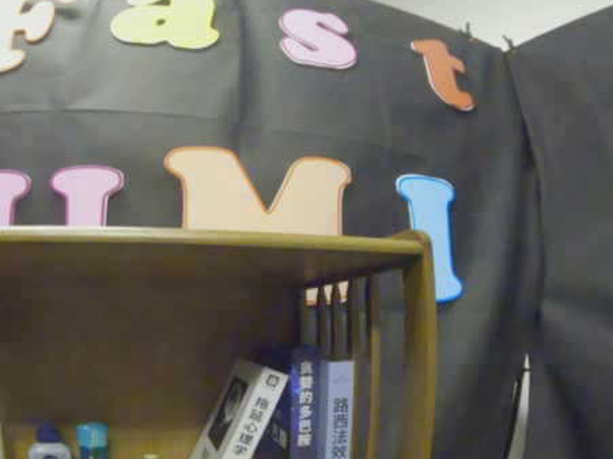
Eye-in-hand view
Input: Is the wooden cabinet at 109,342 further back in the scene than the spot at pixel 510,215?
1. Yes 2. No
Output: 2
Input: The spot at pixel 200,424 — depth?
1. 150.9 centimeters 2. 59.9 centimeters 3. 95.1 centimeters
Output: 2
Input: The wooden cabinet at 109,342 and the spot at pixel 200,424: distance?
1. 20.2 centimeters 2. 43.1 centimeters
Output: 1
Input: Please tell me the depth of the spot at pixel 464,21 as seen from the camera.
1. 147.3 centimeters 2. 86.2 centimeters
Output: 1
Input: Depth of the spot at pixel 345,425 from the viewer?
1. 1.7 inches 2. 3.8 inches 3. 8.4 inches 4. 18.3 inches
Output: 4
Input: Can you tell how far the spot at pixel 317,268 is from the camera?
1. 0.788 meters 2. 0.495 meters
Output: 2
